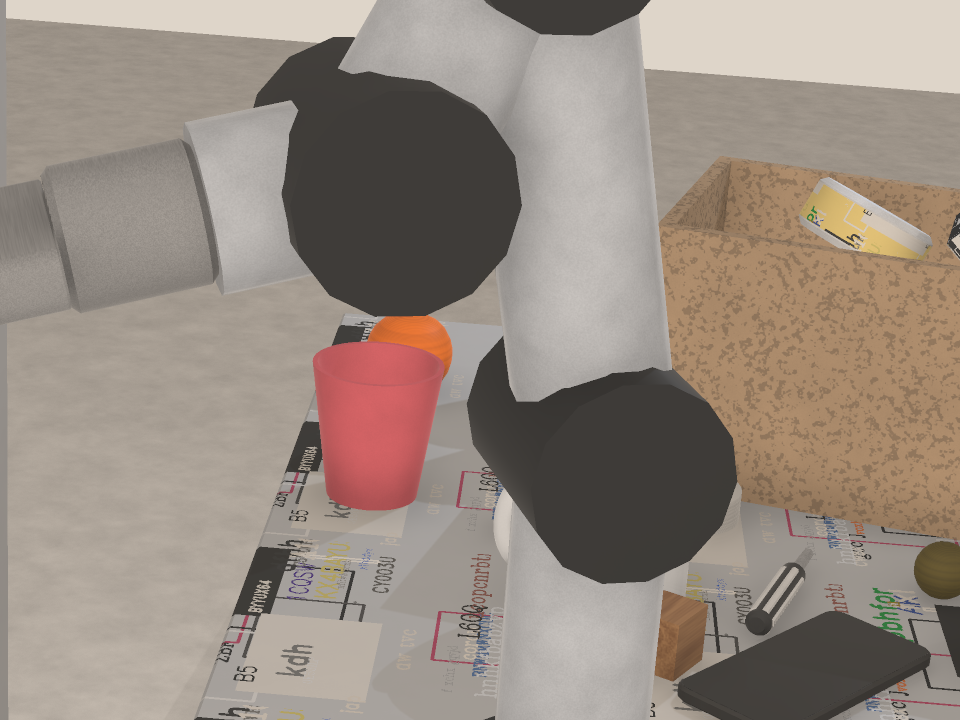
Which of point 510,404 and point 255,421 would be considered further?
point 255,421

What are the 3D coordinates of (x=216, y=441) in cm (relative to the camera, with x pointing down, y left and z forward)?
(11.9, 38.4, 320.3)

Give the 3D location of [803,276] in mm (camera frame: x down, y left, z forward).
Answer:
(-51, -196, 1328)

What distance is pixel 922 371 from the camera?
1324 mm

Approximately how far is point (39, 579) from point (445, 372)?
1.35 metres

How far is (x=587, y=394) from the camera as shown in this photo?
2.881 ft

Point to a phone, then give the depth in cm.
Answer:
(805, 672), 114.9 cm

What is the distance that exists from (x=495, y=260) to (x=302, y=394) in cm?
259.2

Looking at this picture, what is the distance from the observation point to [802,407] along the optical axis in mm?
1354

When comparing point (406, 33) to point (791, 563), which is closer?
point (406, 33)

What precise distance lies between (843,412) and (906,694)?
0.24 meters

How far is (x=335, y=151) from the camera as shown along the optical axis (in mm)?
804

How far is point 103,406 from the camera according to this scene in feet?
10.84

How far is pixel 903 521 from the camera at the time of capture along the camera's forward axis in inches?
53.40

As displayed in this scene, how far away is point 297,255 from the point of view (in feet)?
2.73

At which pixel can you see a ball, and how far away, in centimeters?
[939,570], 124.8 centimeters

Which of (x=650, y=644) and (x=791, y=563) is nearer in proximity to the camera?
(x=650, y=644)

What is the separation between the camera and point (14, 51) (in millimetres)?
5607

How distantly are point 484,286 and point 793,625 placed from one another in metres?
2.80
